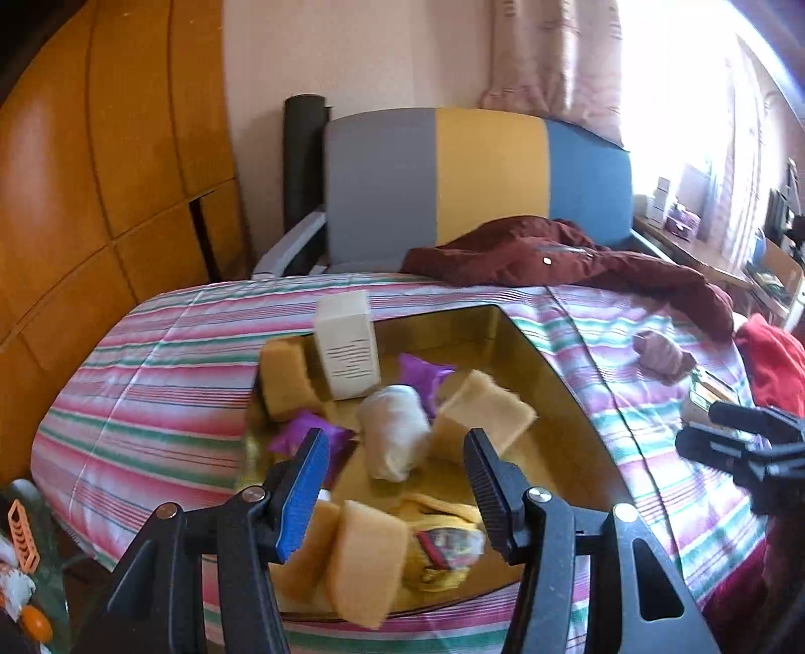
> the cream box broader than 12 cm
no
> Estimate the real-world distance between the gold tray at (544, 382) and the cream box at (347, 346). (in centimeters) Reply in plain English.
distance from the gold tray to the cream box is roughly 18.9 cm
> What's the physical length of the cream box? (in centimeters) Reply in plain English.
The longest side of the cream box is approximately 10.4 cm.
> Estimate the real-world distance between the yellow packet at (443, 548) and the white roll at (395, 432). (in centimeters) Reply in plain English.
Measured point to point, the yellow packet and the white roll are 9.7 cm apart.
> Is the dark red jacket nearer the camera than the yellow packet, or is it the reverse? Reply in plain English.
Of the dark red jacket and the yellow packet, the shallower in depth is the yellow packet.
